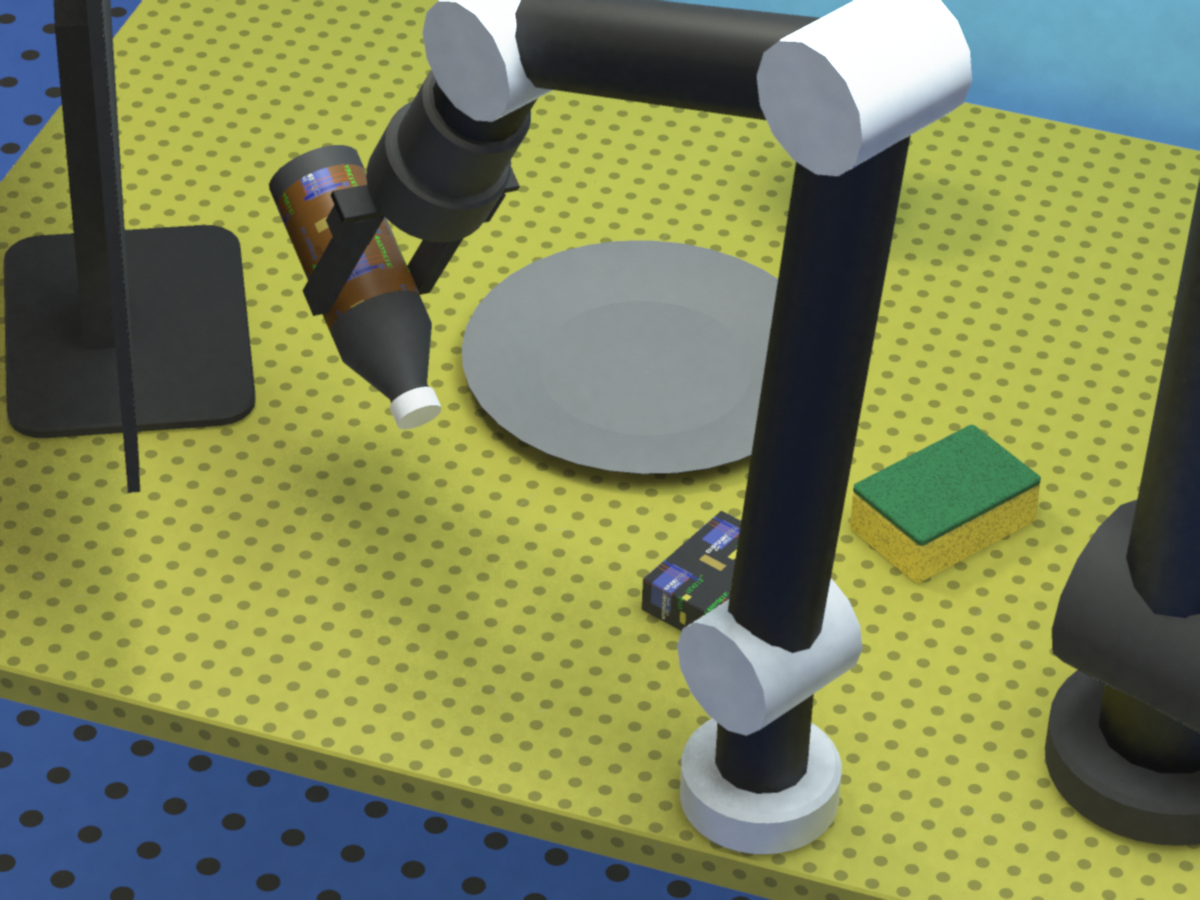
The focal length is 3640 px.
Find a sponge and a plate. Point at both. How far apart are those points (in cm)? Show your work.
Sponge: at (944, 503), depth ≈ 239.3 cm
Plate: at (626, 355), depth ≈ 255.9 cm
Gap across the image ≈ 23.1 cm
Depth gap = 255.9 − 239.3 = 16.6 cm
Straight-line distance = √(gap across the image² + depth gap²) = √(23.1² + 16.6²) = 28.4 cm
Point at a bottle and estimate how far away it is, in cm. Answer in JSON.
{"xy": [374, 292], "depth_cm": 229.0}
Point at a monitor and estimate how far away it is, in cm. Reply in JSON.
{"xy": [164, 284], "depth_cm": 259.9}
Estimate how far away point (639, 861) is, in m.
2.233
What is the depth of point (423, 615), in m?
2.359
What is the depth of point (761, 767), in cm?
218.1
